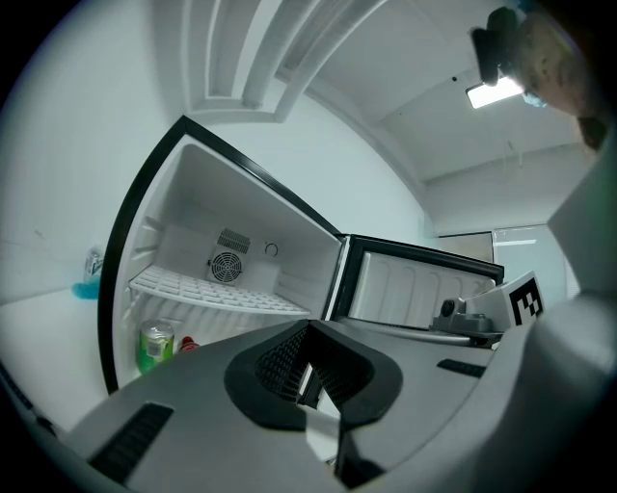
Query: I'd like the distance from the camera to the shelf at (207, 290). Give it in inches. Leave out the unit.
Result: 9
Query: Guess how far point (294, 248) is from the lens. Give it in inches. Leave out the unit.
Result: 19
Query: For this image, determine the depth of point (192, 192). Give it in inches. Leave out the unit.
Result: 10
